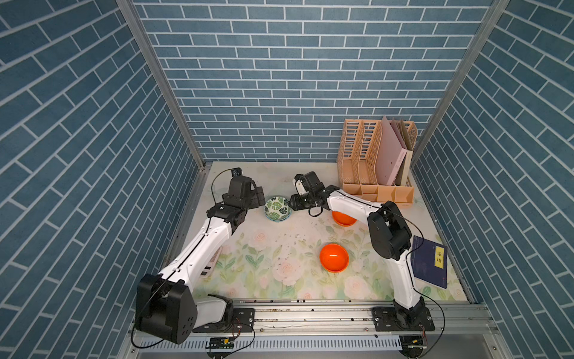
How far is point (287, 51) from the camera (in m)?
0.824
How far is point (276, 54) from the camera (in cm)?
83.3
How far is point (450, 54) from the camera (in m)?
0.843
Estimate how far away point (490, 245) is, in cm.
76.4
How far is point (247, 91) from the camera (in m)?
0.949
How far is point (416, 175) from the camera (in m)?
1.249
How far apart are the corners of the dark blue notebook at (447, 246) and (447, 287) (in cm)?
16.8
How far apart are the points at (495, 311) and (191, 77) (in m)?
1.413
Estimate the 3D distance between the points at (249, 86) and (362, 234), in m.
0.803
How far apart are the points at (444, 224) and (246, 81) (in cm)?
107.7
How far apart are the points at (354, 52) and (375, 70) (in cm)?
11.3
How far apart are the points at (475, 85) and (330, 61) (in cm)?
55.1
